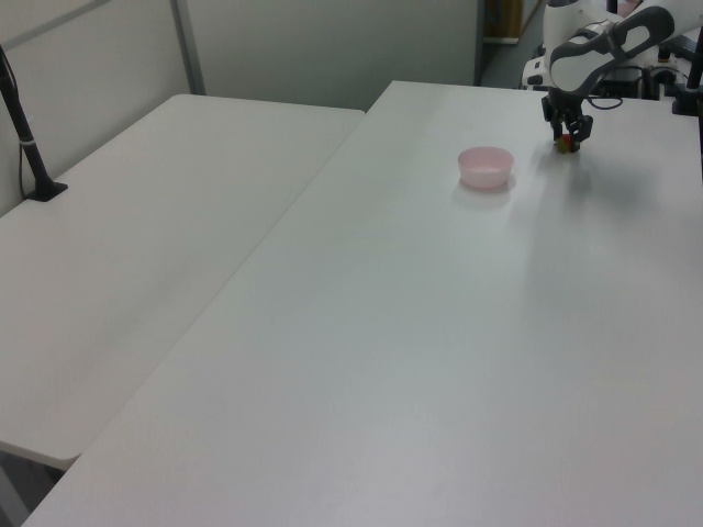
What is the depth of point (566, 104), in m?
1.414
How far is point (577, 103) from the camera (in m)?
1.414
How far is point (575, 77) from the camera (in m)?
1.219
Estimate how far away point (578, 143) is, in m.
1.487
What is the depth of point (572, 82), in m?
1.229
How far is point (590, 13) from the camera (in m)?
1.252
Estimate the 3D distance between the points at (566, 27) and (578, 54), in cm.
11.5
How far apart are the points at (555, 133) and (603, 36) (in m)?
0.402
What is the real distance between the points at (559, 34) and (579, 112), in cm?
20.2
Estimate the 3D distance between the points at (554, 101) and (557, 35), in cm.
16.3
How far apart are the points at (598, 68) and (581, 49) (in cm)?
4.4
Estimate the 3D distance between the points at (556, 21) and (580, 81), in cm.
14.7
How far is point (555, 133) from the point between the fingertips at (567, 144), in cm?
3.7
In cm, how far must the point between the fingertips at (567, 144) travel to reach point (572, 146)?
4.0
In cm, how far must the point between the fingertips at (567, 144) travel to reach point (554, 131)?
4.3
